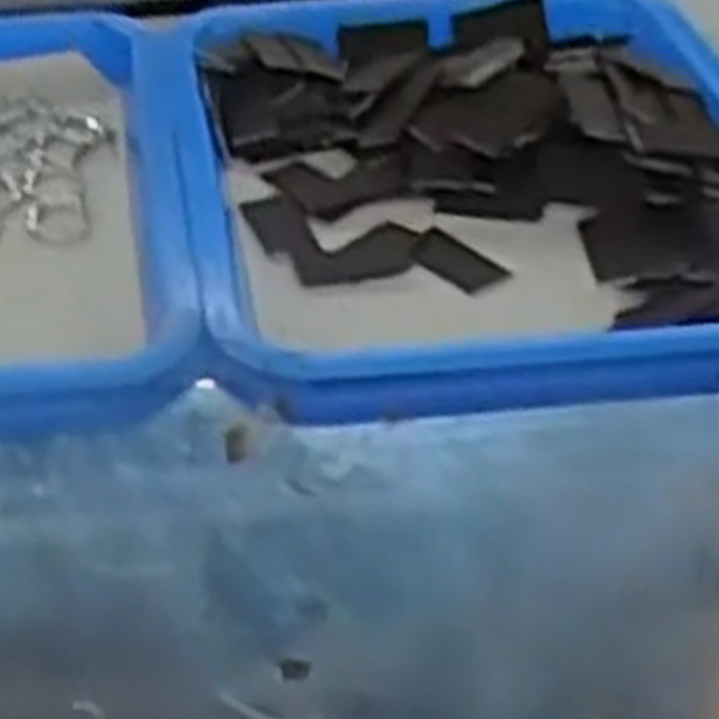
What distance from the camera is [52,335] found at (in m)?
0.519

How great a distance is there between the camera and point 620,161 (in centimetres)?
58.8

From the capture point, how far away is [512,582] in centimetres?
39.5

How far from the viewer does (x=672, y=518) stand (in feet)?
1.378

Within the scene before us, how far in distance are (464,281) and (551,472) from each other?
0.446ft

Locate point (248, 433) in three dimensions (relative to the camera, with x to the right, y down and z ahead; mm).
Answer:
(-32, 22, 442)

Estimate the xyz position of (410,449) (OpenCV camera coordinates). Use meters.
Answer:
(0.015, 0.026, 0.445)

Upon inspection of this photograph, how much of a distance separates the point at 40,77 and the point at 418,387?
0.276m

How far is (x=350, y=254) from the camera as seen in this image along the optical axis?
22.27 inches

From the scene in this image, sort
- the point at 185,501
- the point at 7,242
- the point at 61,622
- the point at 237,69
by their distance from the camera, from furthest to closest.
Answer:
the point at 237,69 > the point at 7,242 > the point at 185,501 > the point at 61,622

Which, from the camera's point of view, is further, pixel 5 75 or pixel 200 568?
pixel 5 75

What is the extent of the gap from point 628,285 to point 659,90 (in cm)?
11.4

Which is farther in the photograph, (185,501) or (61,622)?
(185,501)

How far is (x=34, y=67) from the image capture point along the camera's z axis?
0.657 metres

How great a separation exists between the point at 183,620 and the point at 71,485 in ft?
0.213

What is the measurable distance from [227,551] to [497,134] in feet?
0.804

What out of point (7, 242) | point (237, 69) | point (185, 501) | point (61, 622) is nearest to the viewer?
point (61, 622)

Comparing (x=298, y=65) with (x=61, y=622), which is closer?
(x=61, y=622)

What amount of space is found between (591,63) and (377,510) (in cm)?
28.5

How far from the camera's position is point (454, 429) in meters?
0.454

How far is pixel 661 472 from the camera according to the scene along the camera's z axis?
436mm

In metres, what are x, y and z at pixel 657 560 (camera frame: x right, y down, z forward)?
(0.078, 0.053, 0.407)

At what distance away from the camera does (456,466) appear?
44.0 cm
